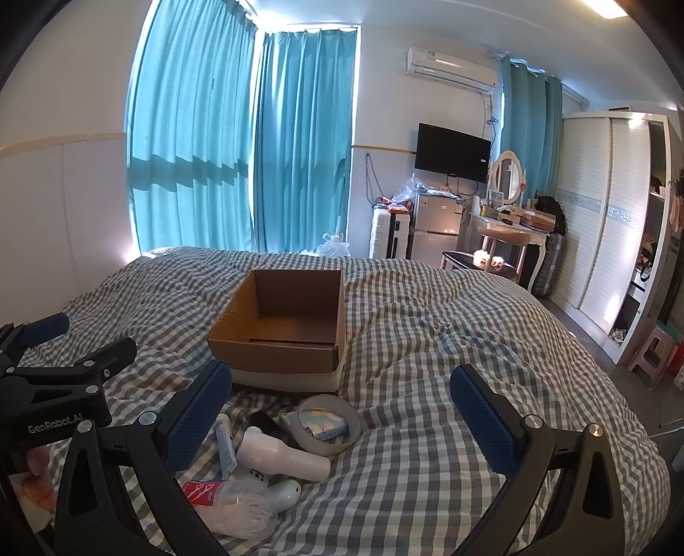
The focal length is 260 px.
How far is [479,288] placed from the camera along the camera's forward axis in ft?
2.299

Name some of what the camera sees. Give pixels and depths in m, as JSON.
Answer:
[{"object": "small fridge", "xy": [436, 229], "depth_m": 2.047}, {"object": "red label", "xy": [201, 492], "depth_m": 0.158}, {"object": "white earbud-like case", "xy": [284, 494], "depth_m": 0.203}, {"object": "white tube", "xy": [225, 445], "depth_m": 0.237}, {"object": "tape roll", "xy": [327, 424], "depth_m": 0.300}, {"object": "dressing table", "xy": [525, 224], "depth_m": 1.985}]

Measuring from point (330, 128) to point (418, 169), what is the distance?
90.5 centimetres

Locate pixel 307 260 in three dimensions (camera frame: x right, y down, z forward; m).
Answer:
(-0.107, -0.085, 0.817)

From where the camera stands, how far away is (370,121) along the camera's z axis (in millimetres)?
2032

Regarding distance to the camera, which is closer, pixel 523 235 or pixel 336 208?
pixel 523 235

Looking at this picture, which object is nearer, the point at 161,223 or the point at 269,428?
the point at 269,428

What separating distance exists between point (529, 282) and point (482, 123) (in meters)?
1.639

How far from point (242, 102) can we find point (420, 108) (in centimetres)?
157.5

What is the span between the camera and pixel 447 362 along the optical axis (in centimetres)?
39.8

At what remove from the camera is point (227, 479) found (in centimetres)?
19.9

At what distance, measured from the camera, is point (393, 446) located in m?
0.241

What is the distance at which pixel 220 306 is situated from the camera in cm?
56.3

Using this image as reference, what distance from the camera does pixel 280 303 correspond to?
1.811ft

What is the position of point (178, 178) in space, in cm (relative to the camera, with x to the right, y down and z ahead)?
(-91.8, -60.9, 117.9)

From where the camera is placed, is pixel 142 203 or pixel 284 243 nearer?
pixel 142 203

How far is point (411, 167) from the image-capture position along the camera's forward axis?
217.4 cm

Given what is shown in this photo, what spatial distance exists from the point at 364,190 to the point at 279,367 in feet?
7.296
